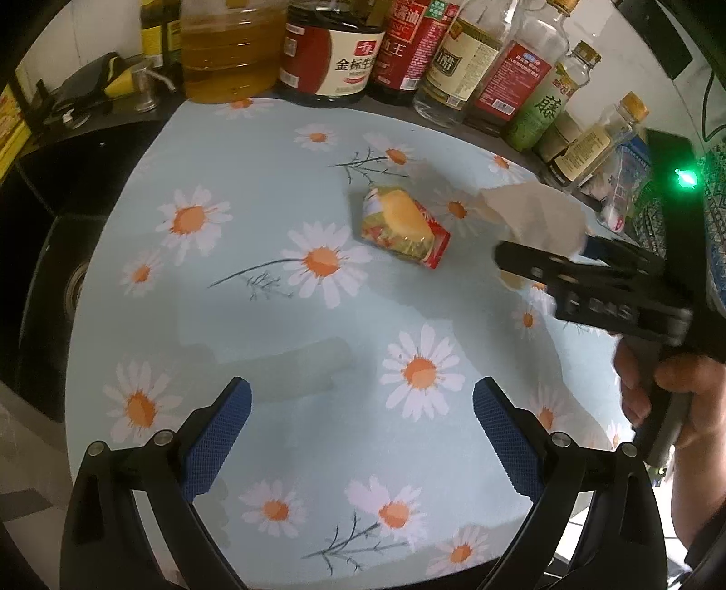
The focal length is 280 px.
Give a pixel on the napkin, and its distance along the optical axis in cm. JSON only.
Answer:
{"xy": [536, 218], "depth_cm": 16.7}

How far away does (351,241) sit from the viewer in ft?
0.64

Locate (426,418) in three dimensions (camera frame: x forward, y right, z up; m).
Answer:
(0.169, 0.040, -0.075)

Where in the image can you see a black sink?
[50,254]

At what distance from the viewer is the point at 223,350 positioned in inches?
5.95

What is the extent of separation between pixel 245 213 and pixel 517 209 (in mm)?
191

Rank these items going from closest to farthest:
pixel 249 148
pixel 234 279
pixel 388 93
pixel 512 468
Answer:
pixel 512 468 < pixel 234 279 < pixel 249 148 < pixel 388 93

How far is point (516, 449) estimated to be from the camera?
7.4cm

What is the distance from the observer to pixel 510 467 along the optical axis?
0.08 meters

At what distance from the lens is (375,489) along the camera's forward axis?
0.15m

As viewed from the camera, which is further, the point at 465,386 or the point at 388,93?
the point at 388,93

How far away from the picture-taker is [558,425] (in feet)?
0.63

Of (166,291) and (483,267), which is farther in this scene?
(483,267)

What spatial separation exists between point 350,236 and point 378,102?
0.653 ft

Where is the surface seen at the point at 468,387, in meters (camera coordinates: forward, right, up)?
(0.183, 0.073, -0.060)

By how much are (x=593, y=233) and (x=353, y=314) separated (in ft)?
1.30

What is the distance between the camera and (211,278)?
0.16m

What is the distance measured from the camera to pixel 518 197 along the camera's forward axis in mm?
170

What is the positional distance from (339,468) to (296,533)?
0.06 metres
